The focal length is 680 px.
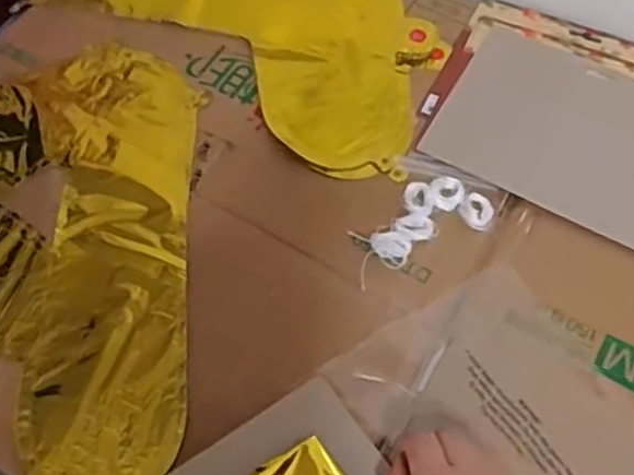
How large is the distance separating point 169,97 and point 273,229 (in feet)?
0.53

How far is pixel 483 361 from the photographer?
1.604 feet

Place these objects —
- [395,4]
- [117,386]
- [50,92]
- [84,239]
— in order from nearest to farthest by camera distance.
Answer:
[117,386], [84,239], [50,92], [395,4]

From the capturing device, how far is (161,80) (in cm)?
59.7

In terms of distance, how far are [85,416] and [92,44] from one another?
1.149 feet

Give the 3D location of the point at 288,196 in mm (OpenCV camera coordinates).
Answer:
(-25, -33, 551)

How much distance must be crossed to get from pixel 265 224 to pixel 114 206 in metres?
0.12

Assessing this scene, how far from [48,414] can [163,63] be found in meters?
0.33

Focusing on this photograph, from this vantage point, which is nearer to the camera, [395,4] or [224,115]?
[224,115]

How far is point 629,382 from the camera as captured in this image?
0.49m

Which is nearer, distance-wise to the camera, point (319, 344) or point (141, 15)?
point (319, 344)

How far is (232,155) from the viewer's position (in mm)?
563

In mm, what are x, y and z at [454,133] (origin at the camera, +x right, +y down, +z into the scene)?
(109, -84, 590)

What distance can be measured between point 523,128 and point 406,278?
0.592ft

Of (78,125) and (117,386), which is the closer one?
(117,386)

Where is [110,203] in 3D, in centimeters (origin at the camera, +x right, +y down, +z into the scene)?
(-16.5, -2.7, 52.8)

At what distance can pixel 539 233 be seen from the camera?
553 millimetres

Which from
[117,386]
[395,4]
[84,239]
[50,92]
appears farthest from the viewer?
[395,4]

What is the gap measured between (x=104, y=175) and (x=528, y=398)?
359 mm

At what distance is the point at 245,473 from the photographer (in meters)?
0.41

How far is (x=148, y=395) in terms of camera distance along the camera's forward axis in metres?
0.45

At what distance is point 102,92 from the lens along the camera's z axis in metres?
0.58

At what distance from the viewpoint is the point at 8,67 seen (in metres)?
0.61
